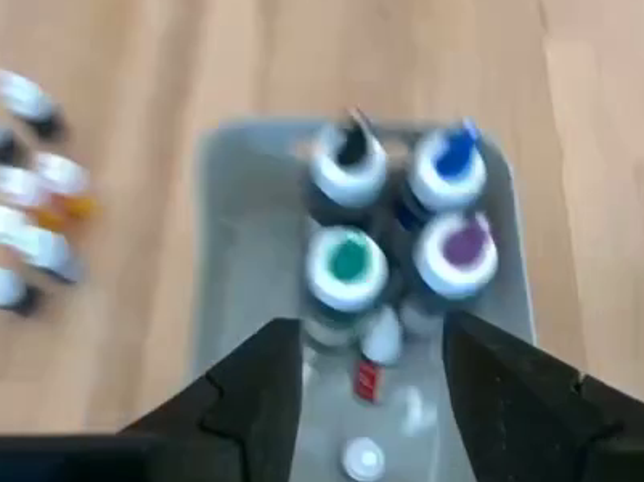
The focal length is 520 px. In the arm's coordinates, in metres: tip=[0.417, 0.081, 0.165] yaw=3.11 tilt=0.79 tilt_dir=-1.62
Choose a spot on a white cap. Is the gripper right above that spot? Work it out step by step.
White cap: at (362, 453)
Going straight down, the gripper lands at: (338, 414)
Gap right in the picture ≈ 0.008 m
Gap up in the picture ≈ -0.020 m
Picture right, in the arm's axes = (cos(yaw), sin(yaw)) = (cos(3.11), sin(3.11)) = (-1.000, 0.032)
Picture up, in the arm's axes = (-sin(yaw), cos(yaw)) = (-0.032, -1.000)
Move = gap right * picture right + gap up * picture up = 0.008 * (-1.000, 0.032) + (-0.020) * (-0.032, -1.000) = (-0.007, 0.020) m
New position = tip + move = (0.417, 0.081) + (-0.007, 0.020) = (0.410, 0.101) m
Length of the move = sqrt((-0.007)^2 + 0.020^2) = 0.021 m
Lined up (within 0.02 m)? 0.021 >= 0.02, so no
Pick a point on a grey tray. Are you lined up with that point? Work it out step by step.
Grey tray: at (254, 150)
Going straight down, the gripper lands at: (338, 414)
Gap right in the picture ≈ -0.041 m
Gap up in the picture ≈ 0.108 m
Picture right, in the arm's axes = (cos(yaw), sin(yaw)) = (cos(3.11), sin(3.11)) = (-1.000, 0.032)
Picture up, in the arm's axes = (-sin(yaw), cos(yaw)) = (-0.032, -1.000)
Move = gap right * picture right + gap up * picture up = -0.041 * (-1.000, 0.032) + 0.108 * (-0.032, -1.000) = (0.038, -0.109) m
New position = tip + move = (0.417, 0.081) + (0.038, -0.109) = (0.455, -0.028) m
Length of the move = sqrt(0.038^2 + (-0.109)^2) = 0.115 m
Lined up (within 0.02 m)? 0.115 >= 0.02, so no
